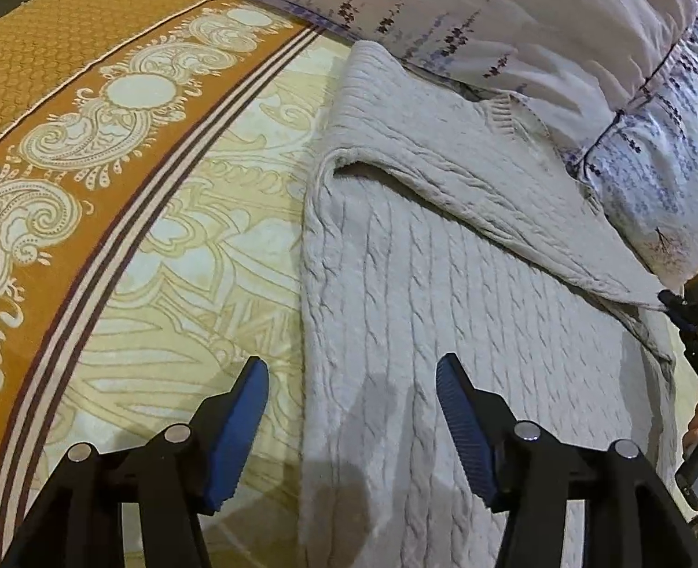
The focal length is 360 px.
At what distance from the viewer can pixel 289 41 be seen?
23.3 cm

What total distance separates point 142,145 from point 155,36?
0.116 m

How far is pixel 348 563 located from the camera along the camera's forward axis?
97 millimetres

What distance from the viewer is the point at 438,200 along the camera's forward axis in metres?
0.192

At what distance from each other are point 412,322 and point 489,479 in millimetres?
92

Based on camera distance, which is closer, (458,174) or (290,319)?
(290,319)

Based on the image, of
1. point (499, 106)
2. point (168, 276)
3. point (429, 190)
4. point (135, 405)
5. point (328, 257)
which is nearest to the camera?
point (135, 405)

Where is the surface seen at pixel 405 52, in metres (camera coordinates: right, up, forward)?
(0.051, 0.212, 0.276)

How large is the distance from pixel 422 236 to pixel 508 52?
9.31 inches

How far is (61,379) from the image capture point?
0.288ft

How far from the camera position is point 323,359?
126 millimetres

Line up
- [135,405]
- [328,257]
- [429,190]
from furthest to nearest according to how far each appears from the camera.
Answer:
[429,190], [328,257], [135,405]

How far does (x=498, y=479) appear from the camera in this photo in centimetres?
6.3

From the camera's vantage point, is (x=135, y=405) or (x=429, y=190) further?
(x=429, y=190)

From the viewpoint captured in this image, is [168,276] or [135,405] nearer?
[135,405]

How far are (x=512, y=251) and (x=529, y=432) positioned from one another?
0.566ft

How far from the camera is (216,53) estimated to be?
19.0 centimetres

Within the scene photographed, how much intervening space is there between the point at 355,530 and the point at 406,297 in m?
0.099

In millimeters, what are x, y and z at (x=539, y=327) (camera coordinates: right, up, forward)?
(120, -28, 202)

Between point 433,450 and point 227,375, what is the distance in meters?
0.085

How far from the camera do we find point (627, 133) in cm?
30.4

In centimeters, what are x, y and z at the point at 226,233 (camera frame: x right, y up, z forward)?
(-5.1, 2.1, 14.1)

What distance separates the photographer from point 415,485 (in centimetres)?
12.1
